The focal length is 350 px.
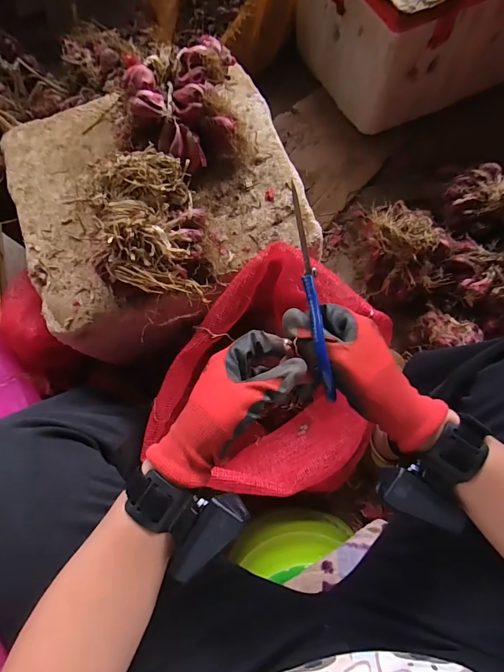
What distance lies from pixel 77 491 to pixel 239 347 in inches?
8.04

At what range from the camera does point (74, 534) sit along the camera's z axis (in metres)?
0.310

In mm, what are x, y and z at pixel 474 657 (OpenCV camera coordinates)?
(190, 275, 300)

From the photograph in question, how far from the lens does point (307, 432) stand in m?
0.554

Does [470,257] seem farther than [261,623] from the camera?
Yes

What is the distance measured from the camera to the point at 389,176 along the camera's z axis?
36.03 inches

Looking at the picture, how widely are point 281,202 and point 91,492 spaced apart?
466mm

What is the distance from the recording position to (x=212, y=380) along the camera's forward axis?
0.301 meters

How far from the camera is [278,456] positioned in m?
0.554

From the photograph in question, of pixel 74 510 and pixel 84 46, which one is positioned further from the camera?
pixel 84 46

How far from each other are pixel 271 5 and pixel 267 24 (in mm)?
39

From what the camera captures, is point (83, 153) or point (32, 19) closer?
point (83, 153)

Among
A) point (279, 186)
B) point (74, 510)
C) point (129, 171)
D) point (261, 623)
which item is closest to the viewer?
point (74, 510)

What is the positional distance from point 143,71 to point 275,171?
22.8 centimetres

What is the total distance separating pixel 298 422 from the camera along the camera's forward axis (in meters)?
0.575

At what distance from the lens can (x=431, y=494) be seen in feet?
0.941

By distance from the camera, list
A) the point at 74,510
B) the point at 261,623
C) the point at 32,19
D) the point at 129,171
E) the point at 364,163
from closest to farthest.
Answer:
1. the point at 74,510
2. the point at 261,623
3. the point at 129,171
4. the point at 364,163
5. the point at 32,19

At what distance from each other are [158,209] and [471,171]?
2.476 ft

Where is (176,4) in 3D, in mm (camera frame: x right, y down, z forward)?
(-214, -935, 992)

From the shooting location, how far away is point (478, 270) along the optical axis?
0.766 meters

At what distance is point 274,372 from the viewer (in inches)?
11.64

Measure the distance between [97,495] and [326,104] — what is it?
1.087 meters

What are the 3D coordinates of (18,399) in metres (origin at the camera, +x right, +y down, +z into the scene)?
(-0.397, 0.108, 0.599)
